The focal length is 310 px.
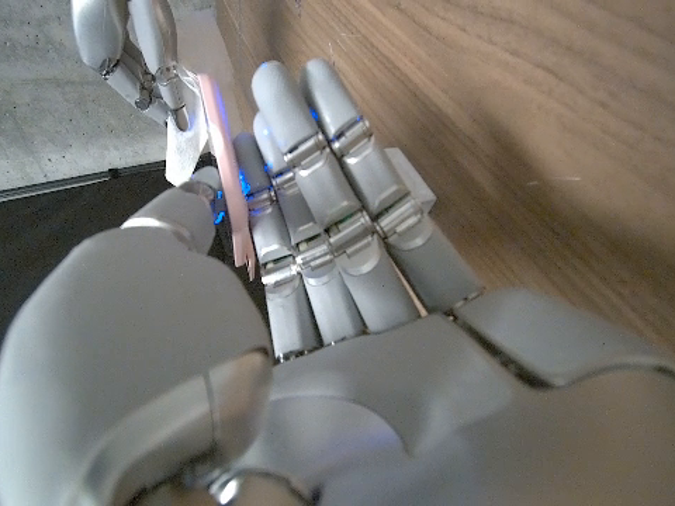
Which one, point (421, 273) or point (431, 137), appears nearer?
point (421, 273)

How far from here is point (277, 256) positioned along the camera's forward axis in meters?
0.11

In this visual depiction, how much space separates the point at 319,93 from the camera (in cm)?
10.8

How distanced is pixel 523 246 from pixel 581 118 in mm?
59

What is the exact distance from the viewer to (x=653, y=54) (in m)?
0.13

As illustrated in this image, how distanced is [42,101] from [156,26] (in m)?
0.69

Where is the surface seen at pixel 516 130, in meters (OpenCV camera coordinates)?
(0.089, -0.057, 0.173)

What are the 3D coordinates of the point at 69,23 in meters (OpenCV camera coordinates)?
(-0.562, -0.443, 0.601)

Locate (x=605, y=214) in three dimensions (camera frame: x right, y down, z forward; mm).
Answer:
(112, -15, 148)

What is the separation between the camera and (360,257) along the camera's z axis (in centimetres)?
9.6

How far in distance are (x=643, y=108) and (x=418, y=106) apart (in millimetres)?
120

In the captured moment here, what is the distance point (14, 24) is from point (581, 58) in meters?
0.92

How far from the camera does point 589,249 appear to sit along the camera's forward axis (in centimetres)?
15.6

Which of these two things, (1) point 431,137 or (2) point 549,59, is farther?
(1) point 431,137

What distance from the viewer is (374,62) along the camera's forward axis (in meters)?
0.26

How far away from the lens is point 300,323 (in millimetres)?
103

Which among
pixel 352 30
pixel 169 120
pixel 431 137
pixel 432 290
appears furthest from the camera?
pixel 169 120

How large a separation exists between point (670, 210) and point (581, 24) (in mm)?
75

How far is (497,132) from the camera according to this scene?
0.18m

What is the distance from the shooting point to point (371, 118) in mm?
274

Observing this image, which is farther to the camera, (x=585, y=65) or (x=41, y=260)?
(x=41, y=260)

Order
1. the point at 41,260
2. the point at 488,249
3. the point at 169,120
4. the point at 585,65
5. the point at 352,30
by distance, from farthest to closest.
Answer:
the point at 41,260
the point at 169,120
the point at 352,30
the point at 488,249
the point at 585,65

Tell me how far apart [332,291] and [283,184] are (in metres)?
0.04
